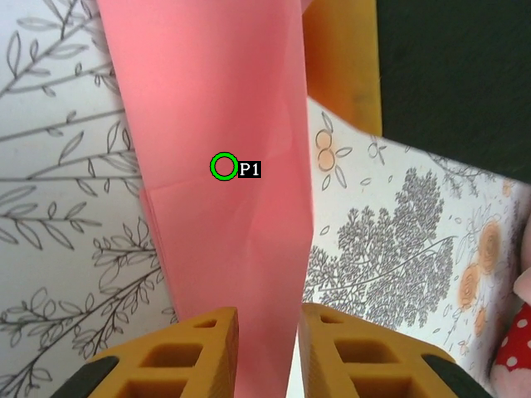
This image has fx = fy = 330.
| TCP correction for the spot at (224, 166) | left 0.014 m, then up 0.038 m |
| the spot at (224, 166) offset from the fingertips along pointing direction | 0.025 m |
